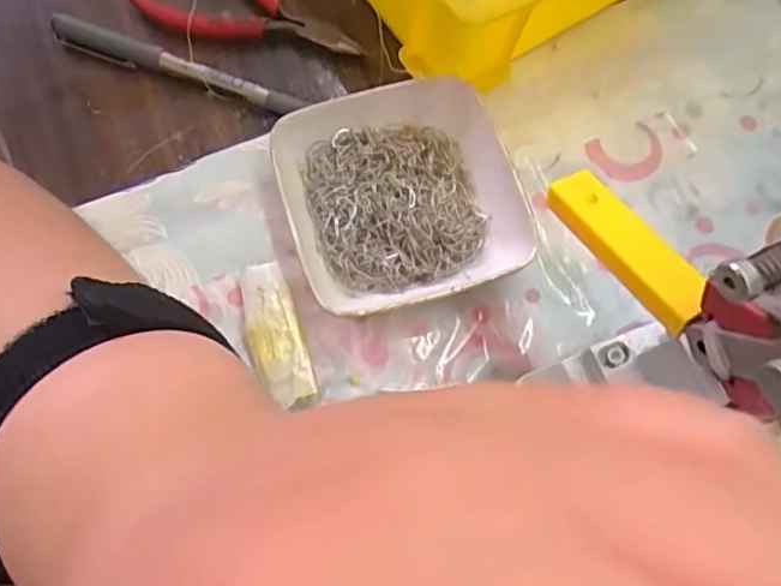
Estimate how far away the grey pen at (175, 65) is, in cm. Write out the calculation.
Opposite edges: (50, 25), (293, 110)
Actual size parallel to the image plane ≈ 12.4 cm
Size in pixels = sqrt((293 - 50)^2 + (110 - 25)^2) = 257 px
Focal length ≈ 680 px
Depth = focal length * actual size / size in pixels = 680 * 12.4 / 257 = 32.8 cm
